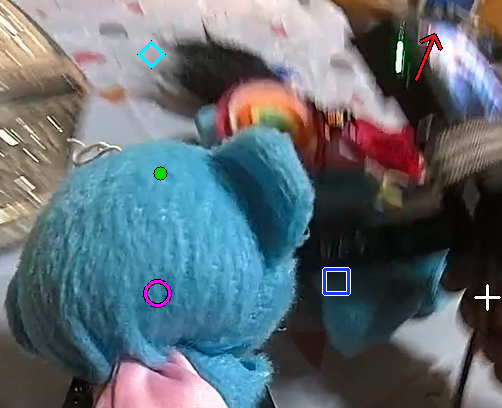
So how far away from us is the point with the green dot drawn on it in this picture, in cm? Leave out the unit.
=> 10.3
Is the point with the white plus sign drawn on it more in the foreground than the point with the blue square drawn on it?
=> yes
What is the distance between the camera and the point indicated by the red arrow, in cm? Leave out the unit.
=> 18.0
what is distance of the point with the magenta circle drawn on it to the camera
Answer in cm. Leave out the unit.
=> 9.2
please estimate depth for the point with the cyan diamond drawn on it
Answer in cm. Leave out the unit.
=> 42.9
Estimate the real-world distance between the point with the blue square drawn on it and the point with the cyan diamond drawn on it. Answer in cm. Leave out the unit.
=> 31.6
